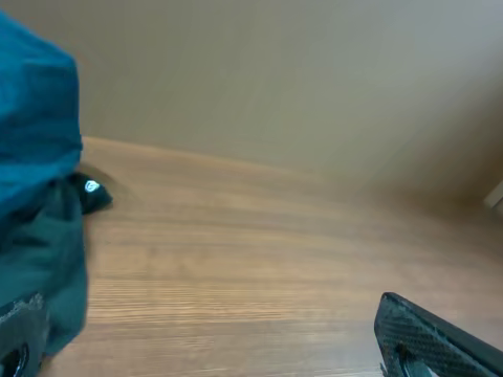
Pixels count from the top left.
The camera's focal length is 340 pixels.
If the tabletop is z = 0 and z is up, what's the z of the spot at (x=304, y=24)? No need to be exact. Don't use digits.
two hundred sixty-seven millimetres
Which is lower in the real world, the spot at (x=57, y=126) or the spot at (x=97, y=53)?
the spot at (x=57, y=126)
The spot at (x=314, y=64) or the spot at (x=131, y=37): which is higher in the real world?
the spot at (x=314, y=64)
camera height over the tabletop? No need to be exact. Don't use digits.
two hundred fifty-five millimetres
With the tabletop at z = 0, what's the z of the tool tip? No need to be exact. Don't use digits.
one hundred eighty-two millimetres
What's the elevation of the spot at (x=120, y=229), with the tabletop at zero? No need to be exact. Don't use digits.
zero millimetres
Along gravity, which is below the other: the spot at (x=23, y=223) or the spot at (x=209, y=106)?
the spot at (x=23, y=223)
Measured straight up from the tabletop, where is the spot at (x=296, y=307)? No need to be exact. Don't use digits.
zero millimetres
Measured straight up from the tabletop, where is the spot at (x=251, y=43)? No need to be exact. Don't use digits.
two hundred fifteen millimetres
